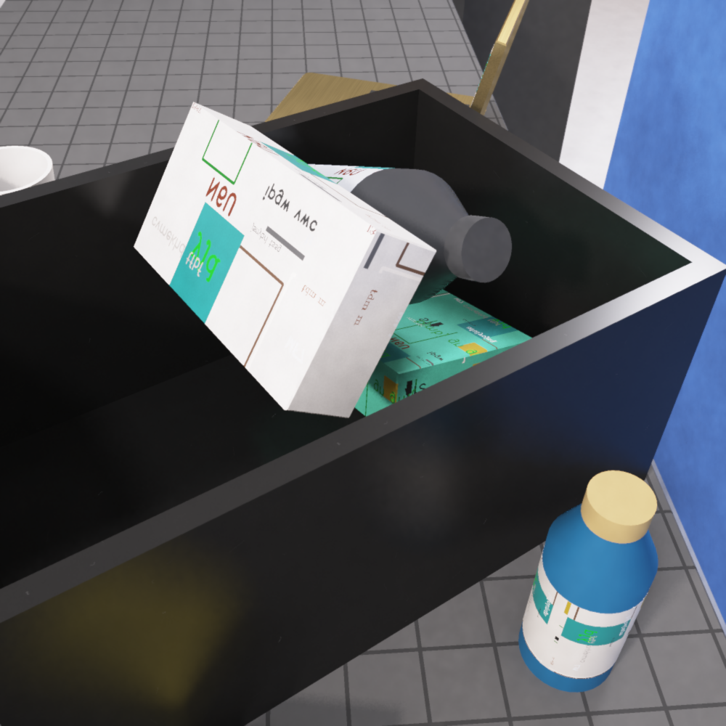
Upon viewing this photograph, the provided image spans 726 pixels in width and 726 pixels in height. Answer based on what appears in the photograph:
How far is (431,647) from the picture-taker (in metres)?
0.449

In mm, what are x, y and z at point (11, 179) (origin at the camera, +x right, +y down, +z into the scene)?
(-268, -140, 634)

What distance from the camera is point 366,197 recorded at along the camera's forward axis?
0.413 m

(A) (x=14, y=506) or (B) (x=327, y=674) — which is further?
(A) (x=14, y=506)

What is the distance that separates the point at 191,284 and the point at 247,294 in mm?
51

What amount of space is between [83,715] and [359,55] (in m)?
0.869

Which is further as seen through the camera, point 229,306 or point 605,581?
point 229,306

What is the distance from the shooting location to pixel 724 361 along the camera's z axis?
111.0cm

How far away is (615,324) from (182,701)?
0.260m

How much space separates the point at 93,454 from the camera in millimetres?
540

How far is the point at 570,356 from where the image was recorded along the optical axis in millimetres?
383

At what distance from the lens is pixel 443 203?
0.404 meters

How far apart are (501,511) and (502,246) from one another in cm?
14.3

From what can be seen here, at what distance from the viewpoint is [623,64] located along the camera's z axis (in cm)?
249.3

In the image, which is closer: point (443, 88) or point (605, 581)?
point (605, 581)

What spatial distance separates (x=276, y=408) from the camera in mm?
574

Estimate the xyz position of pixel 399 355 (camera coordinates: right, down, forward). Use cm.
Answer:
(2.0, -0.4, 44.6)
